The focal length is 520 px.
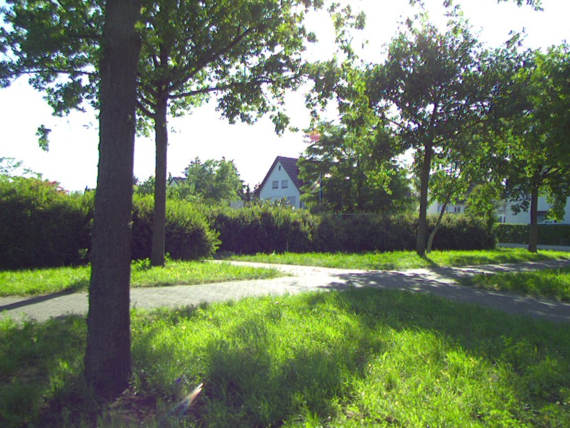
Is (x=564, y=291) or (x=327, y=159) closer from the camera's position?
(x=564, y=291)

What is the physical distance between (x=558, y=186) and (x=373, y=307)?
23341 mm

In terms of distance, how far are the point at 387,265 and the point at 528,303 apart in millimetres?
6412

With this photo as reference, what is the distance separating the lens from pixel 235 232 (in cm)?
2471

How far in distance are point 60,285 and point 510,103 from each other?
1437 cm

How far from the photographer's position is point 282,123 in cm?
1501

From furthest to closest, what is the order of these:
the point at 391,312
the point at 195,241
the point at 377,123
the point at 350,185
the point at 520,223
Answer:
the point at 520,223 → the point at 350,185 → the point at 377,123 → the point at 195,241 → the point at 391,312

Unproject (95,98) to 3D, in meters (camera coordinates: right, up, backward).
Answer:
(-1.43, 0.84, -3.81)

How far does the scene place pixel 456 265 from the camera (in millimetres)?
17489

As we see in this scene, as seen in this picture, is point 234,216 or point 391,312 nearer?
point 391,312

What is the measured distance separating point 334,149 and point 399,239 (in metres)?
17.0

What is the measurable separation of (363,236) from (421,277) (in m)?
17.1

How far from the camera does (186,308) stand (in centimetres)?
709

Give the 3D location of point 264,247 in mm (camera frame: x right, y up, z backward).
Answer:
(-1007, -1575, -25492)

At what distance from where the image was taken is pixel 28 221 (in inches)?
510

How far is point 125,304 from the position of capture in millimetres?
6855

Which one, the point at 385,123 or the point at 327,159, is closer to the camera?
the point at 385,123

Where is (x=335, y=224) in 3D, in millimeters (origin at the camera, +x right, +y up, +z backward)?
(2779, -588, -29265)

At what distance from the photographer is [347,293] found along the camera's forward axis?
29.9 ft

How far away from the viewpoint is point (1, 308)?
681 cm

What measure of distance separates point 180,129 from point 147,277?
13.6 feet

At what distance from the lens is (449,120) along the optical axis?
20.0 m

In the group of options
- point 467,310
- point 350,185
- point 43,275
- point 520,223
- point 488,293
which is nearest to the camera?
point 467,310
